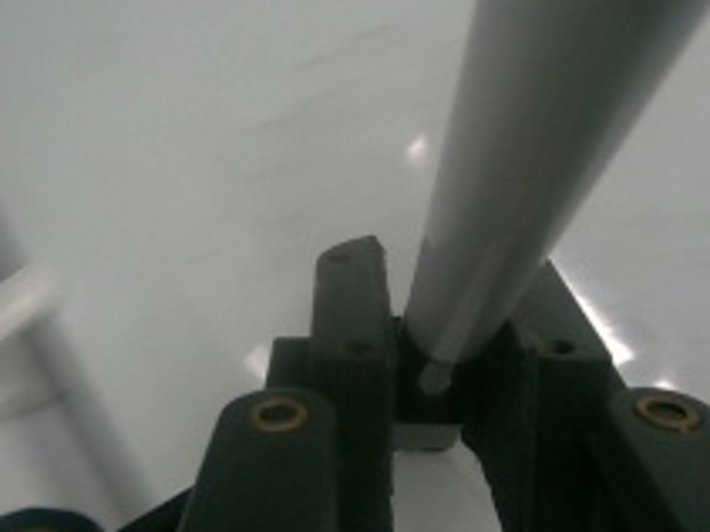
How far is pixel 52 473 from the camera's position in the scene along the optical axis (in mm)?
163

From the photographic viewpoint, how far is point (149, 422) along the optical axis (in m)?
0.14

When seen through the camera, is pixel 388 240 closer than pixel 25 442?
Yes

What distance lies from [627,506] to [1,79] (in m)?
0.18

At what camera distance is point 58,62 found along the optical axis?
0.580ft

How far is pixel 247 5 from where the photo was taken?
0.16 m

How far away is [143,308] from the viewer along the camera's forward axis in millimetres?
145

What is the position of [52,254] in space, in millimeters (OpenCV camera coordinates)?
(-65, -3, 158)

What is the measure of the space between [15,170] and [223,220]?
0.196 ft

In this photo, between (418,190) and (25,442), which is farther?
(25,442)

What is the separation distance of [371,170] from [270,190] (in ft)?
0.07

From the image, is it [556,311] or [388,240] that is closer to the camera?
[556,311]

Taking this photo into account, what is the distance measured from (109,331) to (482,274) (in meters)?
0.10

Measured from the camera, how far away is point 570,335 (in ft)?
0.26

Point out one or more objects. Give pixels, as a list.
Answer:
- slim grey rod (590, 42)

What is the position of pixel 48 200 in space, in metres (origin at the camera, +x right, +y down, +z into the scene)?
(-0.068, -0.015, 0.163)

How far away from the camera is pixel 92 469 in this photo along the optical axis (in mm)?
166

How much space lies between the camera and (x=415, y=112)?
0.14 metres
